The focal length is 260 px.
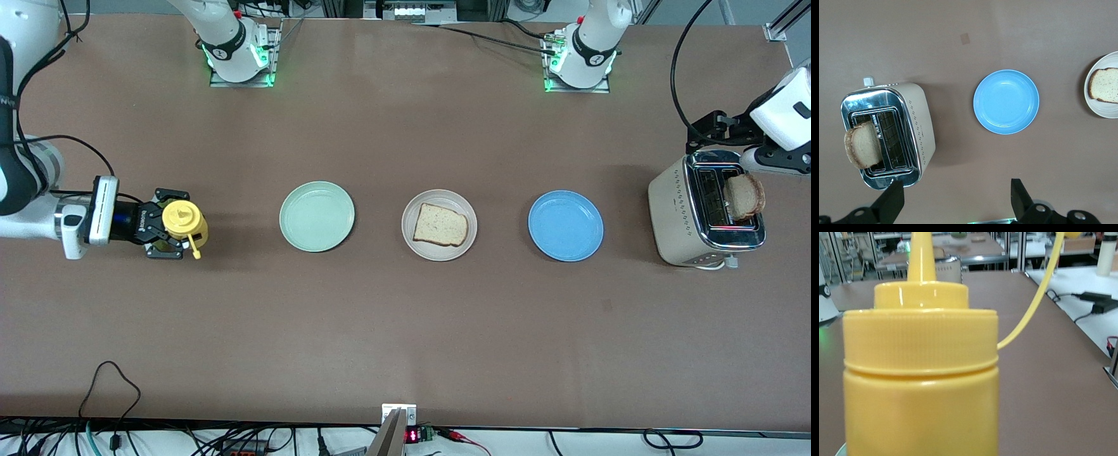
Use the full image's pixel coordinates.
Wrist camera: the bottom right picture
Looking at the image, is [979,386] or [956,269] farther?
[956,269]

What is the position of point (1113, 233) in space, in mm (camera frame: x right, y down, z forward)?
(750, -576, 1391)

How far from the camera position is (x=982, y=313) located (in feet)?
0.27

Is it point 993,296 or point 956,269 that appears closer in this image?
point 956,269

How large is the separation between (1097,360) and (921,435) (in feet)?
2.31

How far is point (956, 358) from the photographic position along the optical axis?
0.258ft

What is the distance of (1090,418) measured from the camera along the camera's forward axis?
1.665 ft

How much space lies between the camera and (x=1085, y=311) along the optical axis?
1.00 meters

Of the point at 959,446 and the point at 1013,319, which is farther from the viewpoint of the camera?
the point at 1013,319

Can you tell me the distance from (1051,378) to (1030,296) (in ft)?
2.12

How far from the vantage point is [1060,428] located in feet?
1.60

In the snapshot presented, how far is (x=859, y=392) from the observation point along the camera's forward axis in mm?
80

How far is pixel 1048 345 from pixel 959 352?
2.405ft

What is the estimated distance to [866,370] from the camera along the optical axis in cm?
7.8

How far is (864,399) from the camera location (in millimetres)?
79

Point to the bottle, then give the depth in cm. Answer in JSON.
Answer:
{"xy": [920, 406], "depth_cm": 7.5}

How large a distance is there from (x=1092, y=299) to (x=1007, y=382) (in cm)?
67.5

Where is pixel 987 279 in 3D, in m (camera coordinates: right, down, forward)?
(0.111, -0.375, 1.515)
